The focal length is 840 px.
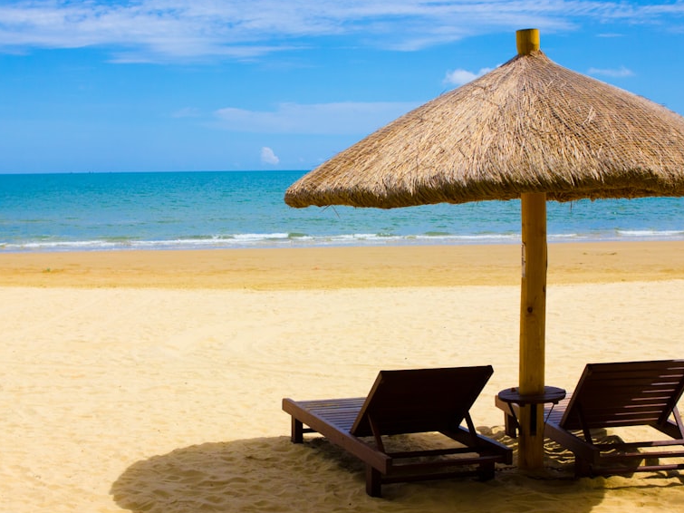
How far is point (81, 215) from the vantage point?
44134 mm

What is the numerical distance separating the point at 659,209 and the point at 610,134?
122 feet

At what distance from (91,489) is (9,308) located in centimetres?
732

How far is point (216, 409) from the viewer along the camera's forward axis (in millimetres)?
6806

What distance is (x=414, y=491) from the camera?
479cm

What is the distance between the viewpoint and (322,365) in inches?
328

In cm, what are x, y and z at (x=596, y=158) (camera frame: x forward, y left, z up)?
(404, -123, 47)

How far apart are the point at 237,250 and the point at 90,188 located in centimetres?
5810

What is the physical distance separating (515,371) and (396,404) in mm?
3585

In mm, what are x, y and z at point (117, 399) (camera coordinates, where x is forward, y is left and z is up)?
(7064, 1875, -1192)

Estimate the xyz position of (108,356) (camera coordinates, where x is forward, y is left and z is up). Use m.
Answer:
(8.67, 2.39, -1.03)

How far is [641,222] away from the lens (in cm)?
3314

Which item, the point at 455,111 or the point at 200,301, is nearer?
the point at 455,111

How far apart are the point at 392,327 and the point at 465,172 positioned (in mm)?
6162

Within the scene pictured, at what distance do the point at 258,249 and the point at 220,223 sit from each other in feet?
47.7

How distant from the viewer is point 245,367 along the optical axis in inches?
326

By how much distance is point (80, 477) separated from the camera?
16.8ft

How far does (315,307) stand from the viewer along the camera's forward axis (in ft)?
38.0

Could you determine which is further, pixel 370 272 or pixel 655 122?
pixel 370 272

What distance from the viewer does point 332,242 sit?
26.7 meters

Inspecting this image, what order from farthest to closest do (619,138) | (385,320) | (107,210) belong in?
(107,210)
(385,320)
(619,138)

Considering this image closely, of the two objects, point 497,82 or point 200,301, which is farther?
point 200,301

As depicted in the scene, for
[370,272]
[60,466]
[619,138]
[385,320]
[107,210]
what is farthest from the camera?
[107,210]
